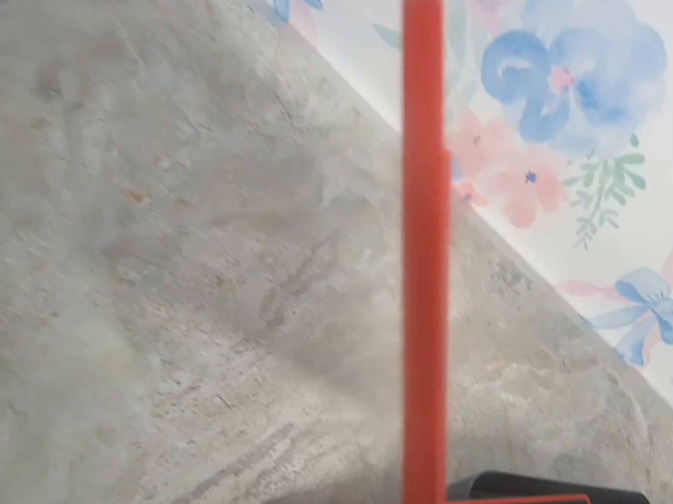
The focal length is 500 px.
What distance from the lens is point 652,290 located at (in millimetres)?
525

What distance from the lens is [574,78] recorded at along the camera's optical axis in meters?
0.405

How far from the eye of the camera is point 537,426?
0.438 m

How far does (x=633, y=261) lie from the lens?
0.507 meters

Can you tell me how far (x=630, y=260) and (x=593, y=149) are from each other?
147mm

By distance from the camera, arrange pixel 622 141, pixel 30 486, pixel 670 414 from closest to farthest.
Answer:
pixel 30 486 < pixel 622 141 < pixel 670 414

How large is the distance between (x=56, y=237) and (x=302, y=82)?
22.4 centimetres

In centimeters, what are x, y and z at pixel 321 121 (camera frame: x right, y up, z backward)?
(-0.8, 9.9, -42.6)

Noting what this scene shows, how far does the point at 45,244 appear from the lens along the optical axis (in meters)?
0.279

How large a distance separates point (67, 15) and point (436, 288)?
0.348m

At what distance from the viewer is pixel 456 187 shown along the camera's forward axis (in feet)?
1.687

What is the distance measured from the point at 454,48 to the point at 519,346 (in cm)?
26.6

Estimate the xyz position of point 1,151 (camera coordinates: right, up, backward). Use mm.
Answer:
(-163, 46, -285)

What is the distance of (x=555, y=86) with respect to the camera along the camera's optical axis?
16.31 inches

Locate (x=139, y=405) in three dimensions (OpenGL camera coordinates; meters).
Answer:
(-0.097, -0.074, -0.271)

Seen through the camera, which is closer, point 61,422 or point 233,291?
point 61,422

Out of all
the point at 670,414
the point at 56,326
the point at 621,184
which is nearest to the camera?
the point at 56,326

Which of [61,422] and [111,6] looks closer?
[61,422]

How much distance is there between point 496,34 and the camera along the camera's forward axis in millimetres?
405

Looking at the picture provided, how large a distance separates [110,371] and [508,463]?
0.310m

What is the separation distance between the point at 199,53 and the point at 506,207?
1.048 ft

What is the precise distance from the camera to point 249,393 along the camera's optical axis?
30.3 centimetres

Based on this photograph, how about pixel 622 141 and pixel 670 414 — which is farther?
pixel 670 414
